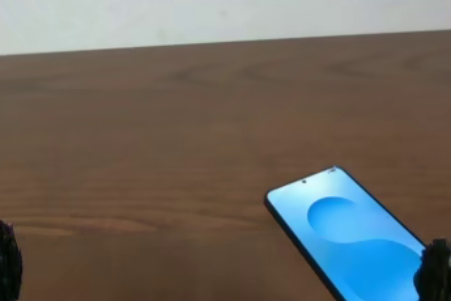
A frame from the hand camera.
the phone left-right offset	right by 0.096 meters
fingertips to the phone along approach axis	0.148 meters
